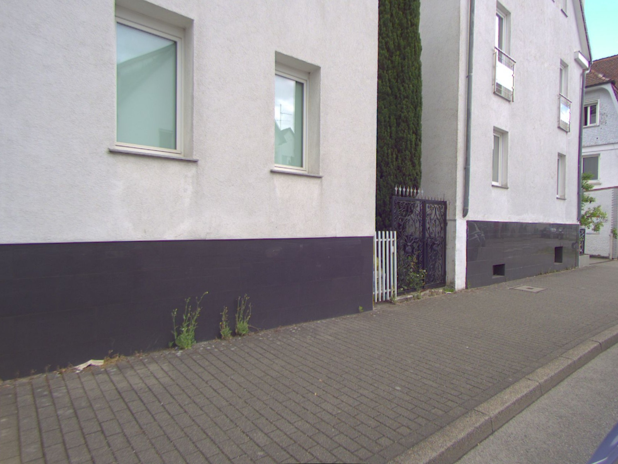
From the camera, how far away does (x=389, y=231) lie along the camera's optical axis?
6683 millimetres

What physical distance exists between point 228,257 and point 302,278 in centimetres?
115

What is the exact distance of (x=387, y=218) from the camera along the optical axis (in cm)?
754

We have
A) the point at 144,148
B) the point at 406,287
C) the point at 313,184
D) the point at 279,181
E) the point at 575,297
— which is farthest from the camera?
the point at 575,297

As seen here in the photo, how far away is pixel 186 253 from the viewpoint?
4207mm

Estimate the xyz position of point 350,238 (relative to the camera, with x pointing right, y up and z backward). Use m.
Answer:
(0.63, -0.09, -5.79)

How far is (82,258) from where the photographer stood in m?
3.60

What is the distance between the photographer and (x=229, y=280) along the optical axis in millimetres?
4514

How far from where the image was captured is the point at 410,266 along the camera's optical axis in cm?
728

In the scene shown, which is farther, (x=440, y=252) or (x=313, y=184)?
(x=440, y=252)

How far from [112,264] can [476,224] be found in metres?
7.41

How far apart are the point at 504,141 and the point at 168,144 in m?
8.50

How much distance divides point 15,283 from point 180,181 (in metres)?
1.67

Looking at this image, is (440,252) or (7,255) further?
(440,252)

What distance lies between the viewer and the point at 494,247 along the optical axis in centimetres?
907

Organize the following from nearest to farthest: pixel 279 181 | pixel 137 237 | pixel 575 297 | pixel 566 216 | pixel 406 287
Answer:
1. pixel 137 237
2. pixel 279 181
3. pixel 406 287
4. pixel 575 297
5. pixel 566 216

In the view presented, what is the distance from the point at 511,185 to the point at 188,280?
849cm

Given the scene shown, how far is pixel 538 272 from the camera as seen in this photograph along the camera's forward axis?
1089 centimetres

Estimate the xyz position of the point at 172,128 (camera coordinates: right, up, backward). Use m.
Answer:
(-1.54, 1.12, -4.38)

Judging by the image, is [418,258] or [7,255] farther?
[418,258]

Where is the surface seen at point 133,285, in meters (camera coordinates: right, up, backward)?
(-1.72, -0.50, -3.85)

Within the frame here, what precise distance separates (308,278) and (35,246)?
9.97 ft

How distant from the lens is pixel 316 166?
17.8 ft
